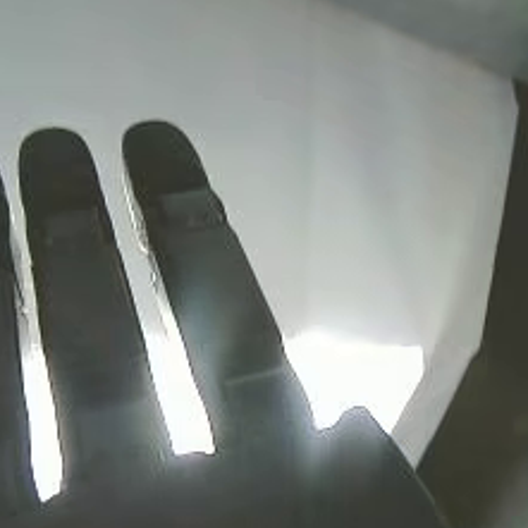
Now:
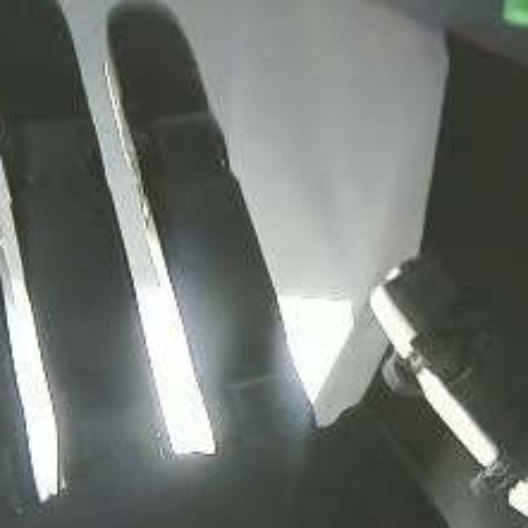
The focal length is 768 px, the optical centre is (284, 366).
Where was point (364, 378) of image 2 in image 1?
[435, 424]
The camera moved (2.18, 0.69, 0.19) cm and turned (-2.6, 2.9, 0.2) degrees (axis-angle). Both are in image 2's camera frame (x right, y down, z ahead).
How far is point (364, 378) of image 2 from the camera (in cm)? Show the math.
In image 1: (435, 424)
Lens distortion: small
Corrected for the turn = (435, 424) rotated by (2.6, -2.9, -0.2) degrees = (395, 388)
Parallax in x = 395 − 364 = 31 px
Pixels from centre = 395 − 284 = 111 px
Depth = (focal length × move right − pixels from centre × move ahead) / parallax = (768 × 2.18 − 111 × 0.19) / 31 = (1674.24 − 21.09) / 31 = 1653.15 / 31 = 53.3 cm
